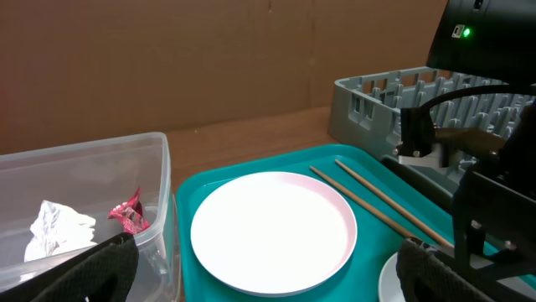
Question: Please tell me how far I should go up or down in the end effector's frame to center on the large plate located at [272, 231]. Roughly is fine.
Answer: Down: 15 cm.

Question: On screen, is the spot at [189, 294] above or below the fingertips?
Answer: Below.

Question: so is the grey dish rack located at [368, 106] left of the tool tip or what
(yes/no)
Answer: No.

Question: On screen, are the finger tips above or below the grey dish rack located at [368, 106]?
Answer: Below.

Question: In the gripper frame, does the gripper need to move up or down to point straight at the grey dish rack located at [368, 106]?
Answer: Down.

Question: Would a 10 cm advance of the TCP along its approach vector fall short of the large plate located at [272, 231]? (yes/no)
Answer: Yes.

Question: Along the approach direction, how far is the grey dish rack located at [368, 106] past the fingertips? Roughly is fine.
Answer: 35 cm.

